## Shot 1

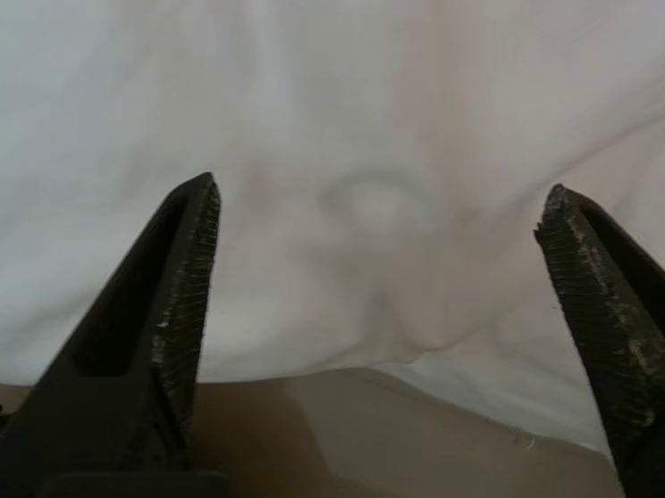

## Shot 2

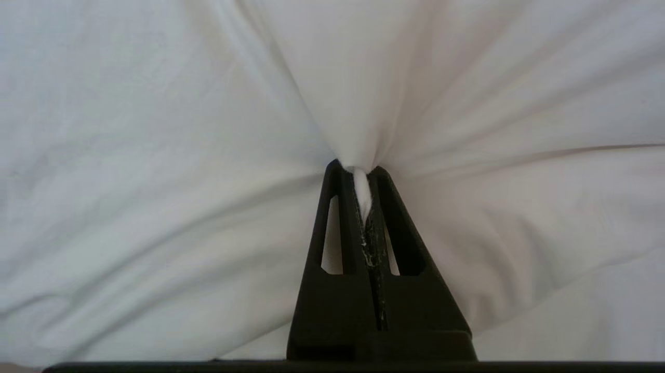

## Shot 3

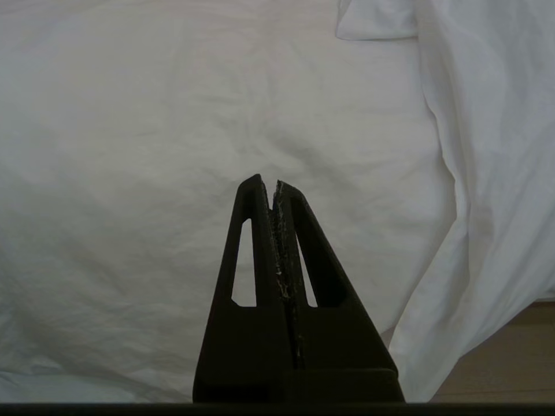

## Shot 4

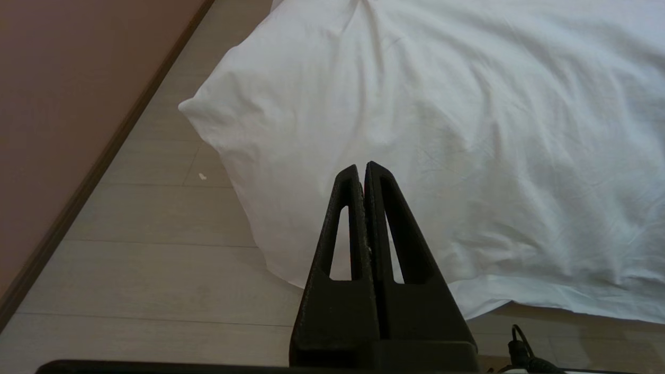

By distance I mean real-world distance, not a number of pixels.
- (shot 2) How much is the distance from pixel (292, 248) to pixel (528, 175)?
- The 3D distance between pixel (292, 248) and pixel (528, 175) comes to 11.1 cm.
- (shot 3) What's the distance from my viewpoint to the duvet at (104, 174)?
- The z-distance from the camera to the duvet at (104, 174) is 29.8 cm.
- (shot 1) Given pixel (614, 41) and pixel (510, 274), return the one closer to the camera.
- Pixel (614, 41) and pixel (510, 274) differ in depth, and the closer of them is pixel (614, 41).
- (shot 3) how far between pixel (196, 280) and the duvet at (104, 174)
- The real-world distance between pixel (196, 280) and the duvet at (104, 174) is approximately 12.2 cm.
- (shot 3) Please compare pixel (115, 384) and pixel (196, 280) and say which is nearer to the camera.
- Between pixel (115, 384) and pixel (196, 280), the one more in the foreground is pixel (196, 280).
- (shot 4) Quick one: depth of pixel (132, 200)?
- The camera is separated from pixel (132, 200) by 101.5 cm.
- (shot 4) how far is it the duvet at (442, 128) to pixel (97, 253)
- The duvet at (442, 128) and pixel (97, 253) are 93.4 cm apart.
